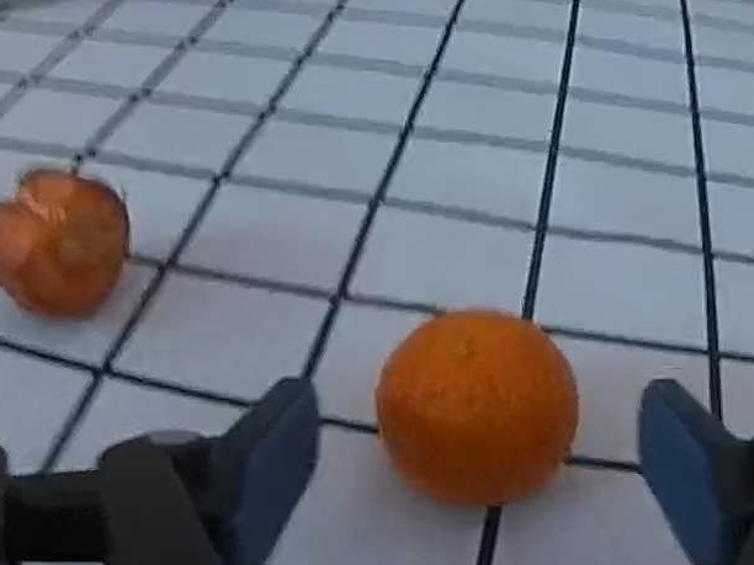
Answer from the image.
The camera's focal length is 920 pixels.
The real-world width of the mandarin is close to 39 mm.
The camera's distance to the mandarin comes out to 164 mm.
